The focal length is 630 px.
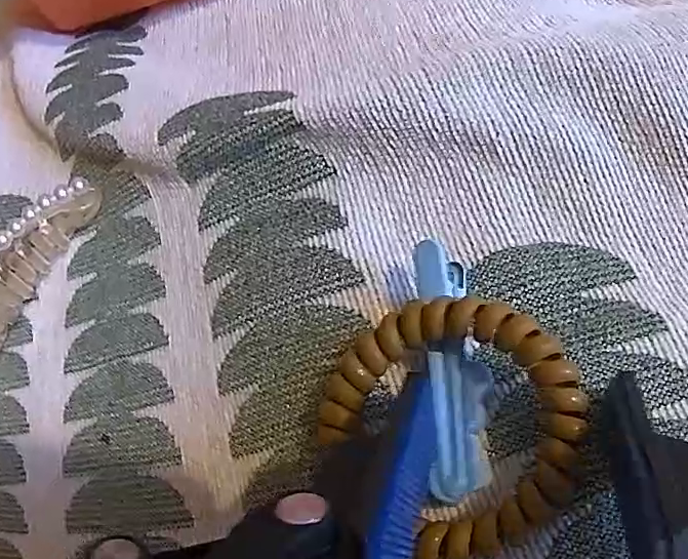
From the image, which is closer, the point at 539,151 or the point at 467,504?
the point at 467,504

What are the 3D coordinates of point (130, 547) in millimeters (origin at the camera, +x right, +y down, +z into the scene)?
(-30, 34, 75)

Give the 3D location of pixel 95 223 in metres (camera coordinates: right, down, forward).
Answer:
(-0.089, -0.018, 0.212)

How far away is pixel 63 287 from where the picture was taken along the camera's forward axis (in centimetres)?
20.8

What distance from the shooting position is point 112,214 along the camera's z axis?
0.681 ft

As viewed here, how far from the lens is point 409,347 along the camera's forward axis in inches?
5.32

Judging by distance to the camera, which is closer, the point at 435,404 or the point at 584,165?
the point at 435,404

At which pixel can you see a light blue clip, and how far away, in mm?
(430,272), 141 mm

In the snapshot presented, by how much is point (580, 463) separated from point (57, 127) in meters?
0.210

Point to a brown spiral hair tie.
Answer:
(527, 343)

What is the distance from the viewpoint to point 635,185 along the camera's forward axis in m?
0.143

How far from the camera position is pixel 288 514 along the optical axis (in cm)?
8.0

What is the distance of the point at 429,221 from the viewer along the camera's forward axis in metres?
0.157

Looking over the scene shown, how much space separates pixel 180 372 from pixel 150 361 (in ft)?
0.043

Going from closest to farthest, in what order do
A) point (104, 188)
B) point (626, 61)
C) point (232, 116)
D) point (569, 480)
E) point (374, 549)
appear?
1. point (374, 549)
2. point (569, 480)
3. point (626, 61)
4. point (232, 116)
5. point (104, 188)

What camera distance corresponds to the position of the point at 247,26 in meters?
0.216

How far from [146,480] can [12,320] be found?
3.54 inches

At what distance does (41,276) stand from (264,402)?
11.2 centimetres

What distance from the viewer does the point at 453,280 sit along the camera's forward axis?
14.4 centimetres
